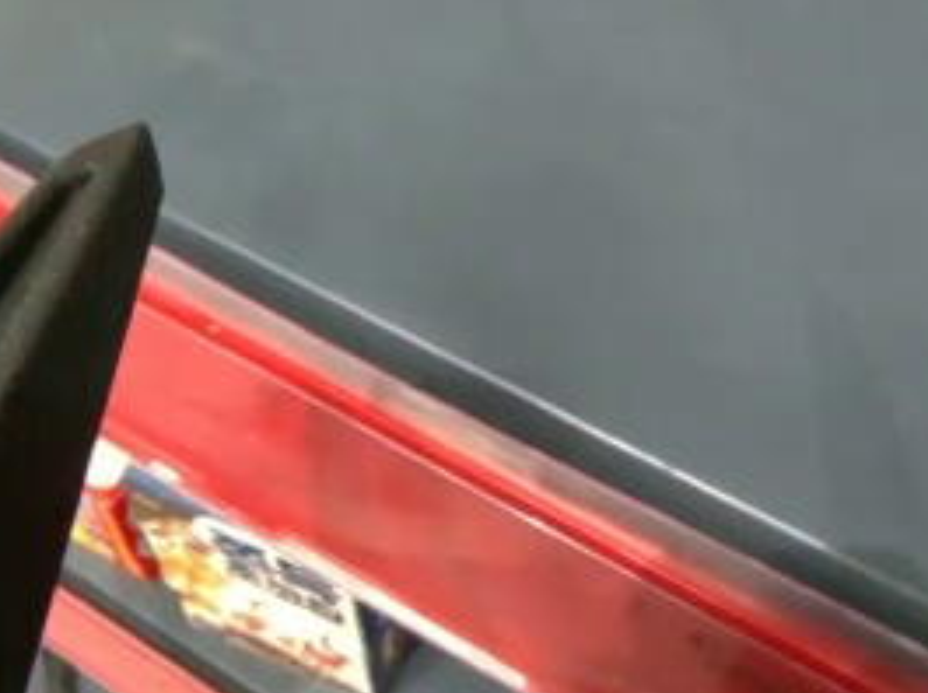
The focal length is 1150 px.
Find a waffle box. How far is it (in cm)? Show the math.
Position in the image: (260, 593)
Opposite edges: (131, 526), (395, 670)
Size in the image = √((395 - 131)² + (670 - 526)²) = 301 px
True size ≈ 13.5 cm
Depth = focal length · true size / size in the image = 1150 · 13.5 / 301 = 51.6 cm
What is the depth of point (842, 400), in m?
0.20
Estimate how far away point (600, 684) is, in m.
0.20
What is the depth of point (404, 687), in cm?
53.4
